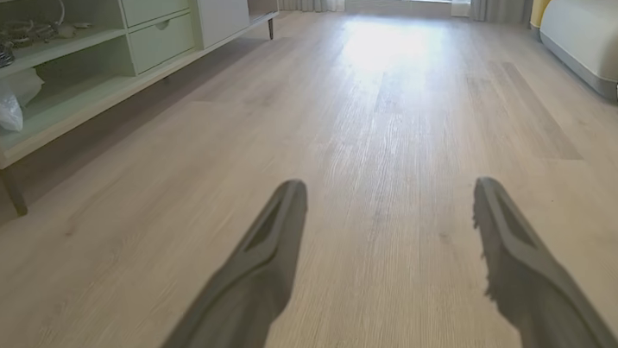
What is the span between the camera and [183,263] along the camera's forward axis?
3.197 feet

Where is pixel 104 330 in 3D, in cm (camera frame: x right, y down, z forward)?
(-34.9, 27.1, 84.5)

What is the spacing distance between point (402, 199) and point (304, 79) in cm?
106.9

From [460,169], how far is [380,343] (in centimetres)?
63.8

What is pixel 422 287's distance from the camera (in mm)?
836

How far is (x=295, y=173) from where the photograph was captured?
4.148 feet

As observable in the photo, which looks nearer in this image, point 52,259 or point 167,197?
point 52,259

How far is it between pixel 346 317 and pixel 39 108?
38.75 inches

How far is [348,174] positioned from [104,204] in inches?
24.33

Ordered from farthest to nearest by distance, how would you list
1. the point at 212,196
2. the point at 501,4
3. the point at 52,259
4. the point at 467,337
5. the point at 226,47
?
1. the point at 501,4
2. the point at 226,47
3. the point at 212,196
4. the point at 52,259
5. the point at 467,337

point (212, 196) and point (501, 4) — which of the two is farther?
point (501, 4)

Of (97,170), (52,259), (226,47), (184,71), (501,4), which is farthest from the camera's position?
(501,4)

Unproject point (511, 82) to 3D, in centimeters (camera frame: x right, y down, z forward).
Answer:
(96.2, -43.9, 187.3)

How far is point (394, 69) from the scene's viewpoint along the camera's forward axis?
2094 millimetres

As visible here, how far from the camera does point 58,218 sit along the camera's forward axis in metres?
1.149

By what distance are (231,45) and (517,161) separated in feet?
6.134

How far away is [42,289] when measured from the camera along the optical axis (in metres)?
0.946

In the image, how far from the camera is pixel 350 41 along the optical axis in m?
2.634

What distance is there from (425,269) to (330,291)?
0.202 metres

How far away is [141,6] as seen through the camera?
4.570ft

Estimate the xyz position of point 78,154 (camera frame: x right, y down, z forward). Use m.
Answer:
(-0.684, -0.065, 1.441)

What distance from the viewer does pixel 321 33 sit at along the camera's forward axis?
2.809 m
